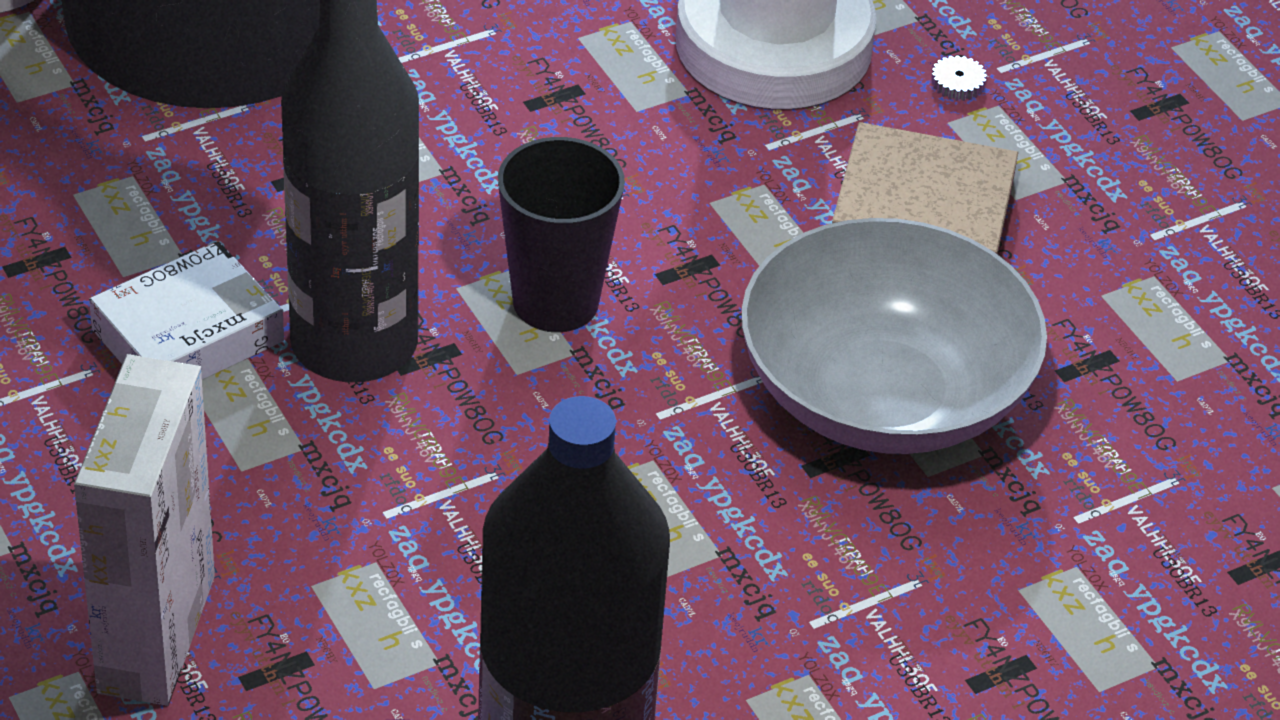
From the viewpoint of this photo, the bowl at [893, 334] is 1.95 m away.
In this image, the depth of the spot at pixel [84, 479] is roughly 1.62 m.
Between the spot at pixel [84, 479] and the bowl at [893, 334], the distance is 0.55 m.
The camera's distance to the box at [190, 313] comes out to 1.90 m.
In terms of distance to the camera, between the spot at pixel [644, 714] and the spot at pixel [1072, 563] the larger belongs to the spot at pixel [1072, 563].
From the viewpoint of this photo, the cup at [559, 228] is 1.87 m away.
The distance of the box at [190, 313] from the cup at [559, 228] is about 0.22 m.
